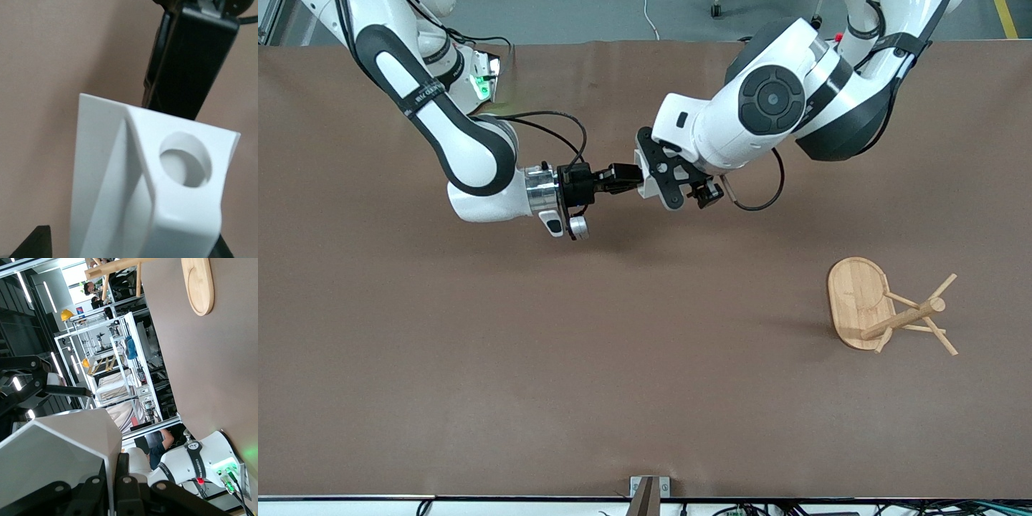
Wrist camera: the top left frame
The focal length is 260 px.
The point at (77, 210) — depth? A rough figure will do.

Close to 17 cm.

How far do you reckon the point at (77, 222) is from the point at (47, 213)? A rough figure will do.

Close to 32 cm.

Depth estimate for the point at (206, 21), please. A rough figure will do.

I'd estimate 16 cm.

